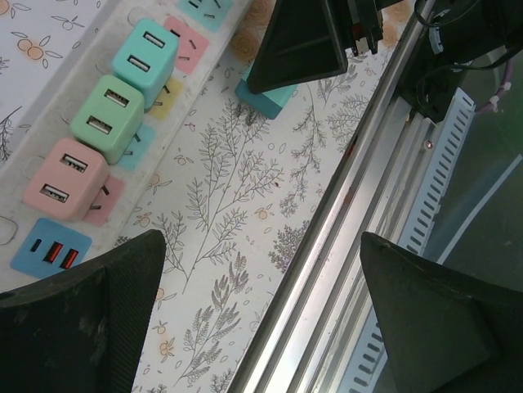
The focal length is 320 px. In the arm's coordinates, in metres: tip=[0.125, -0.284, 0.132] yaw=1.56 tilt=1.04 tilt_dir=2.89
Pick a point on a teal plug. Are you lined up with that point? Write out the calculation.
Teal plug: pixel (106, 123)
Going straight down, the gripper lands at: (206, 237)
Error right in the picture: about -0.073 m
Error up in the picture: about 0.061 m
Picture right, in the arm's axes = (cos(yaw), sin(yaw)) = (cos(1.56), sin(1.56)) = (0.011, 1.000)
Picture up, in the arm's axes = (-sin(yaw), cos(yaw)) = (-1.000, 0.011)
Move = error right * picture right + error up * picture up = -0.073 * (0.011, 1.000) + 0.061 * (-1.000, 0.011) = (-0.062, -0.072) m
New position = tip + move = (0.125, -0.284) + (-0.062, -0.072) = (0.063, -0.356) m
Distance to move = sqrt((-0.062)^2 + (-0.072)^2) = 0.095 m
Lined up (within 0.02 m)? 0.095 >= 0.02, so no
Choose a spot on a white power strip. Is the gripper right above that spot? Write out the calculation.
White power strip: pixel (19, 217)
Going straight down, the gripper lands at: (206, 237)
Error right in the picture: about -0.122 m
Error up in the picture: about 0.012 m
Picture right, in the arm's axes = (cos(yaw), sin(yaw)) = (cos(1.56), sin(1.56)) = (0.011, 1.000)
Picture up, in the arm's axes = (-sin(yaw), cos(yaw)) = (-1.000, 0.011)
Move = error right * picture right + error up * picture up = -0.122 * (0.011, 1.000) + 0.012 * (-1.000, 0.011) = (-0.013, -0.122) m
New position = tip + move = (0.125, -0.284) + (-0.013, -0.122) = (0.112, -0.406) m
Distance to move = sqrt((-0.013)^2 + (-0.122)^2) = 0.123 m
Lined up (within 0.02 m)? 0.123 >= 0.02, so no
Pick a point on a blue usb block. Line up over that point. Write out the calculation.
Blue usb block: pixel (144, 60)
Going straight down, the gripper lands at: (206, 237)
Error right in the picture: about -0.055 m
Error up in the picture: about 0.100 m
Picture right, in the arm's axes = (cos(yaw), sin(yaw)) = (cos(1.56), sin(1.56)) = (0.011, 1.000)
Picture up, in the arm's axes = (-sin(yaw), cos(yaw)) = (-1.000, 0.011)
Move = error right * picture right + error up * picture up = -0.055 * (0.011, 1.000) + 0.100 * (-1.000, 0.011) = (-0.101, -0.054) m
New position = tip + move = (0.125, -0.284) + (-0.101, -0.054) = (0.024, -0.338) m
Distance to move = sqrt((-0.101)^2 + (-0.054)^2) = 0.115 m
Lined up before the move (within 0.02 m)? 0.115 >= 0.02, so no
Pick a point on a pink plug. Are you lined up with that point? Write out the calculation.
Pink plug: pixel (68, 182)
Going straight down, the gripper lands at: (206, 237)
Error right in the picture: about -0.089 m
Error up in the picture: about 0.028 m
Picture right, in the arm's axes = (cos(yaw), sin(yaw)) = (cos(1.56), sin(1.56)) = (0.011, 1.000)
Picture up, in the arm's axes = (-sin(yaw), cos(yaw)) = (-1.000, 0.011)
Move = error right * picture right + error up * picture up = -0.089 * (0.011, 1.000) + 0.028 * (-1.000, 0.011) = (-0.029, -0.089) m
New position = tip + move = (0.125, -0.284) + (-0.029, -0.089) = (0.096, -0.373) m
Distance to move = sqrt((-0.029)^2 + (-0.089)^2) = 0.094 m
Lined up (within 0.02 m)? 0.094 >= 0.02, so no
